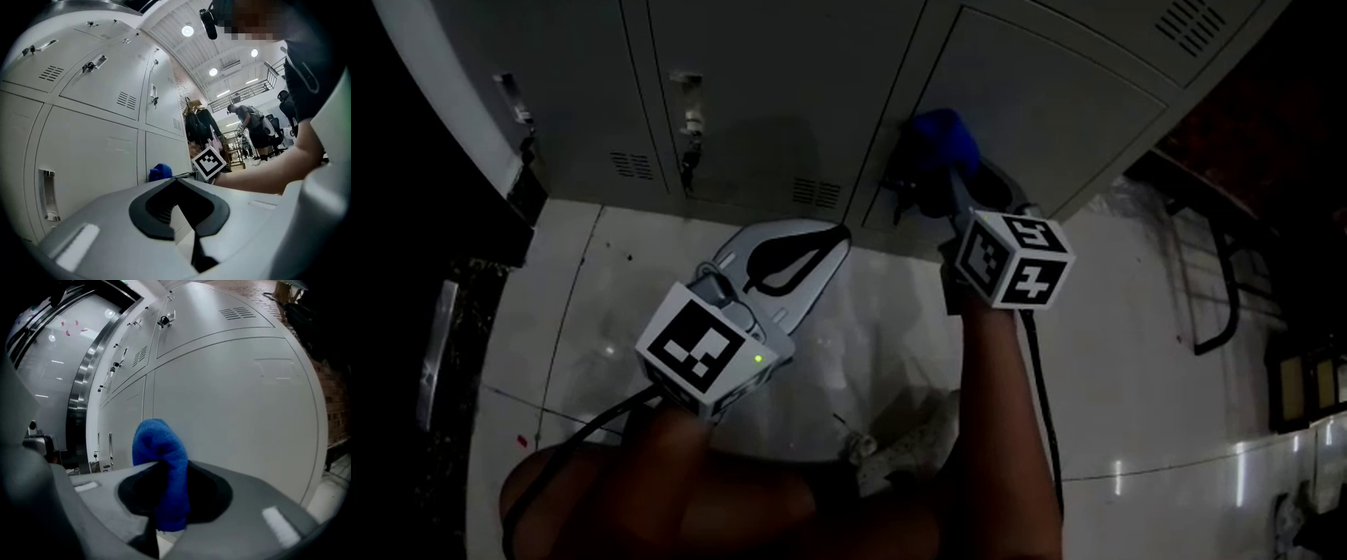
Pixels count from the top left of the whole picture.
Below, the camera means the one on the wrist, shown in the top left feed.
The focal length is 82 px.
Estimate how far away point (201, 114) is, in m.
1.492
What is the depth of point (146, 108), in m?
0.324
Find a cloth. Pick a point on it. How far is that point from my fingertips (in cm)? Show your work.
Where the fingertips would meet: pixel (180, 176), depth: about 11.0 cm
Cloth: pixel (159, 171), depth: about 24.0 cm
Forward = object depth - fingertip depth = 24.0 - 11.0 = 13.0 cm
Right of the fingertips: about -5.5 cm
Down from the fingertips: about 4.5 cm
Distance = sqrt(forward^2 + right^2 + down^2) = sqrt(13.0^2 + (-5.5)^2 + 4.5^2) = 14.8 cm
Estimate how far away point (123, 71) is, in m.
0.266
